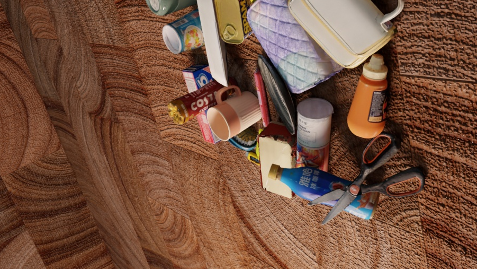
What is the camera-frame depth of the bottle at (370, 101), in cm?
83.5
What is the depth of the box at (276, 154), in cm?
108.7
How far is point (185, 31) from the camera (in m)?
1.08
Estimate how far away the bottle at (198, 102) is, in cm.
113.6
